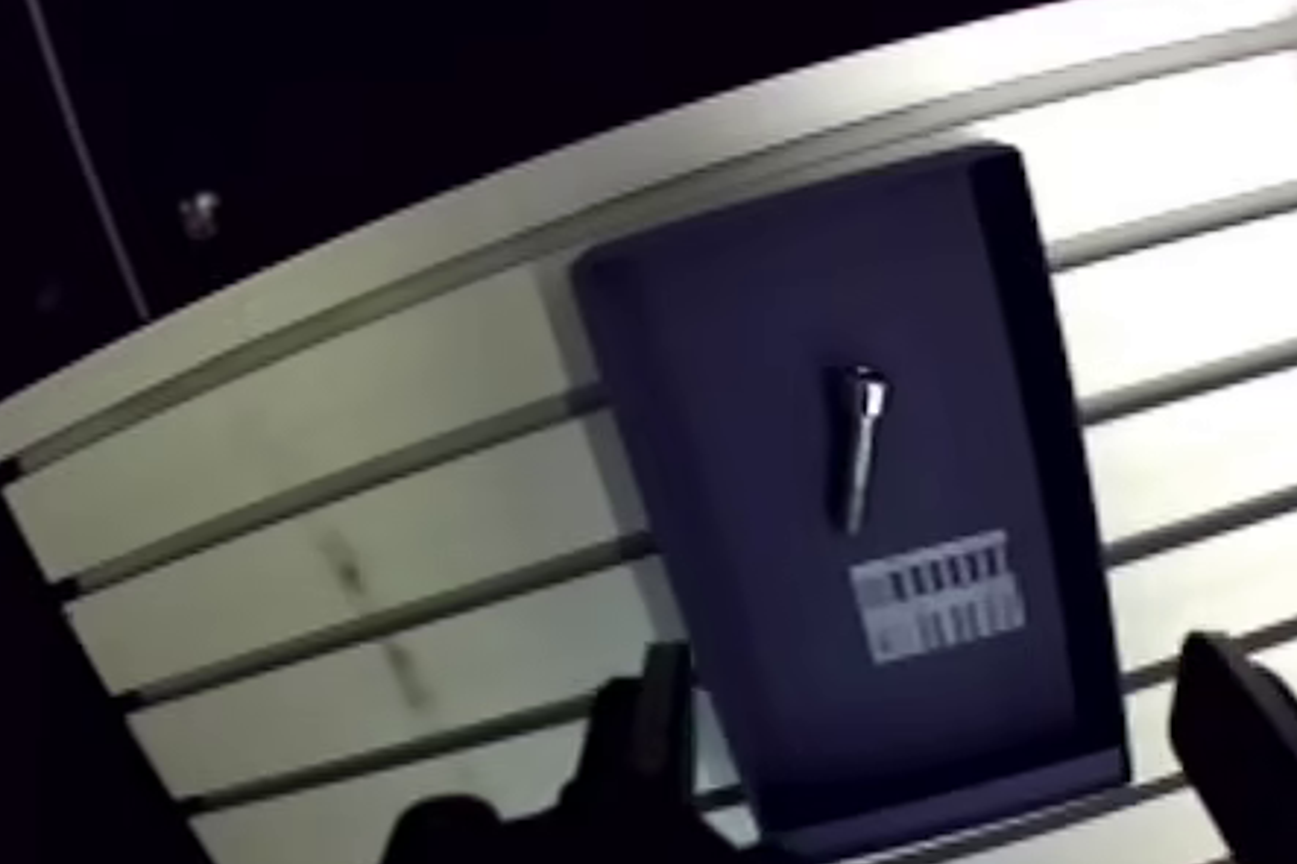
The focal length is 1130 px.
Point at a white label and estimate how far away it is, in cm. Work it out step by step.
Location: (935, 604)
Endpoints: (861, 618), (1017, 577)
Size in the image = sqrt((1017 - 861)^2 + (618 - 577)^2) = 161 px
Actual size: about 5.1 cm
Depth = focal length * actual size / size in the image = 1130 * 5.1 / 161 = 35.8 cm
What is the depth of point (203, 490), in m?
0.348
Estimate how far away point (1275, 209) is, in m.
0.315
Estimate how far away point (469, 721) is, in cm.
38.0
